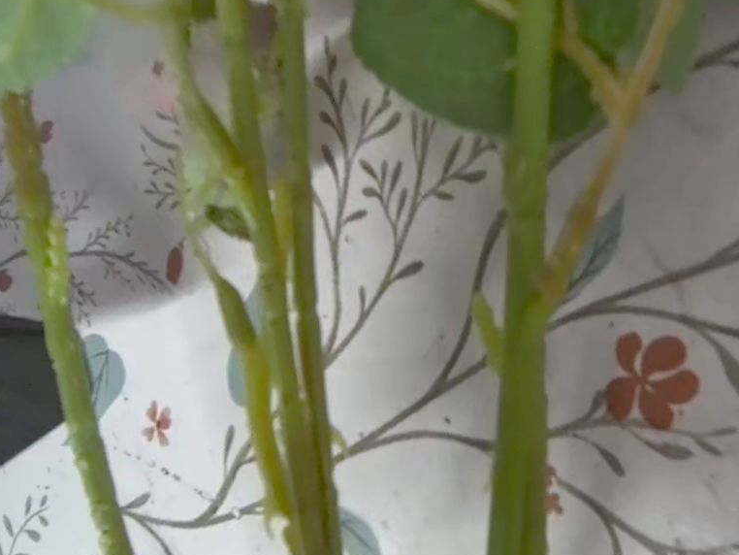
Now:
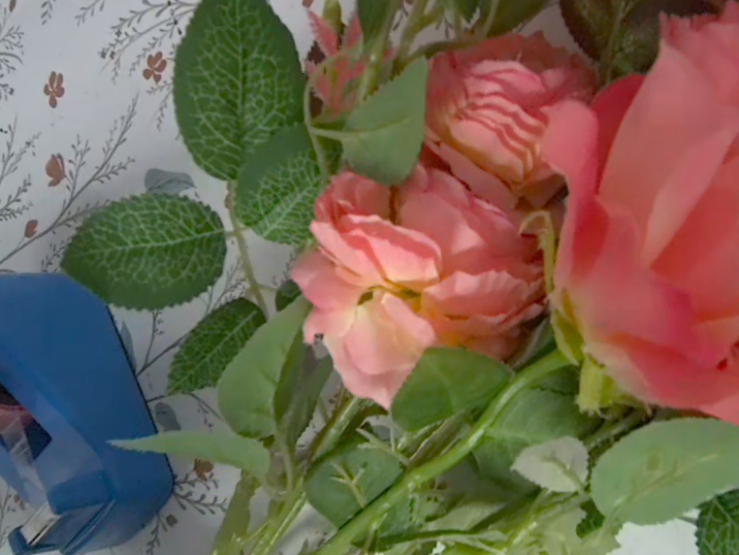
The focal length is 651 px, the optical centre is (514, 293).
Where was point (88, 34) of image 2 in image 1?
out of view
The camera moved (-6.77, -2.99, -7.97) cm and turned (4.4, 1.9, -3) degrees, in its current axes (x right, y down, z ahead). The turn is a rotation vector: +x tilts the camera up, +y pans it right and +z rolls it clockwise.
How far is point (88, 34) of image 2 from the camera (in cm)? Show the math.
In image 1: out of view, so can't triangulate
Depth ~ 32.8 cm
